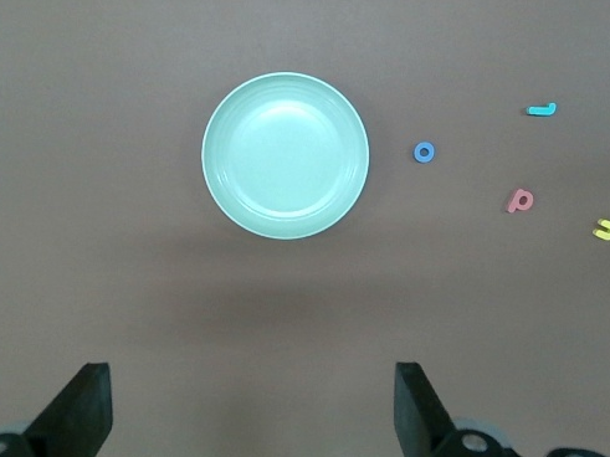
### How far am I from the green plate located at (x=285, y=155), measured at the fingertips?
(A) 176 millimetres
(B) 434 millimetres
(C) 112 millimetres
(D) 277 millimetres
(B) 434 millimetres

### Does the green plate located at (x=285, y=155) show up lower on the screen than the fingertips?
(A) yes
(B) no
(B) no

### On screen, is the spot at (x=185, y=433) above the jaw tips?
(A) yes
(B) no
(B) no

